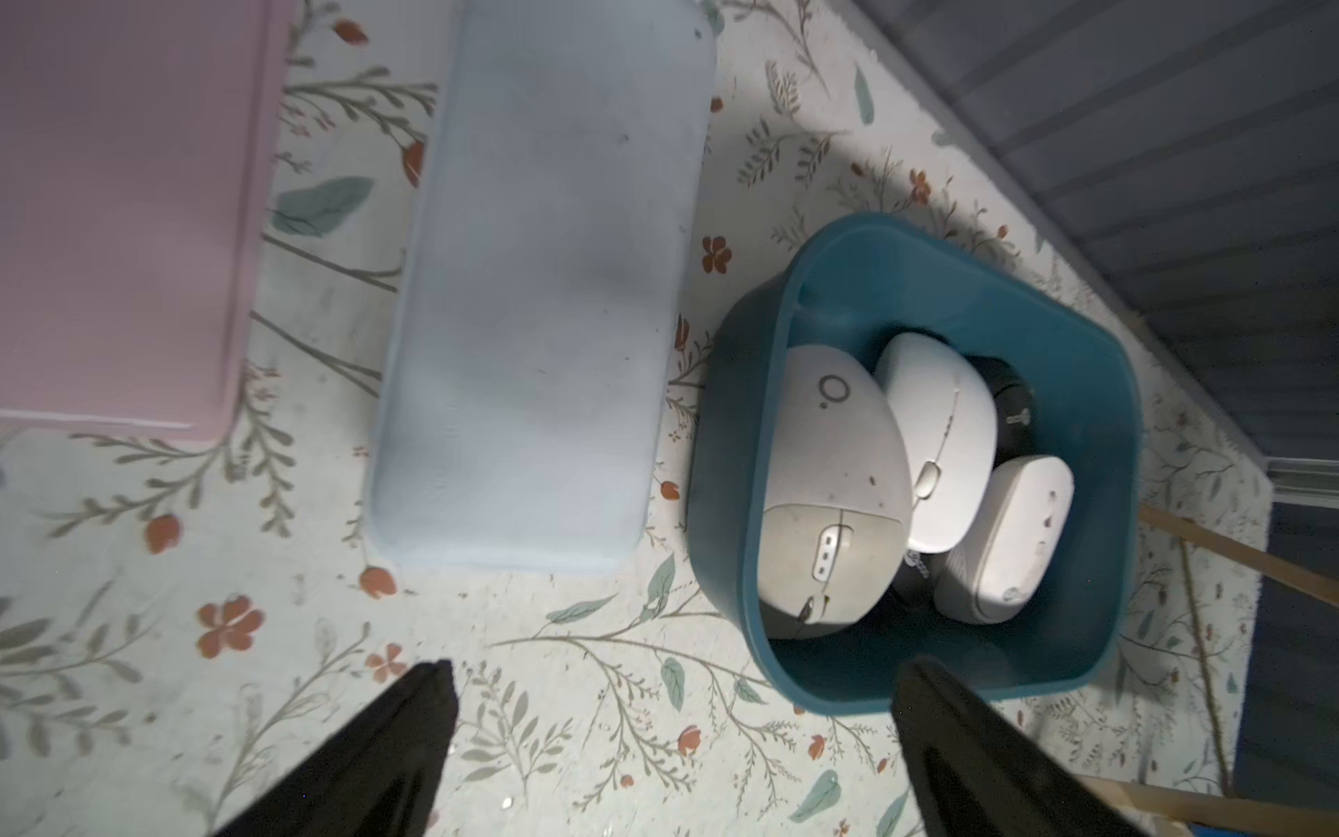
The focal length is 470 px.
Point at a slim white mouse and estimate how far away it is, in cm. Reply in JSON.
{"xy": [987, 579], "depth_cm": 24.4}
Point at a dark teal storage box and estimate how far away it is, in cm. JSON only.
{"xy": [872, 280], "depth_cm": 20.2}
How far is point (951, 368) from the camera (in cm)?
22.4
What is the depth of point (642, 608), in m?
0.20
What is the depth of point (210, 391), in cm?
13.7
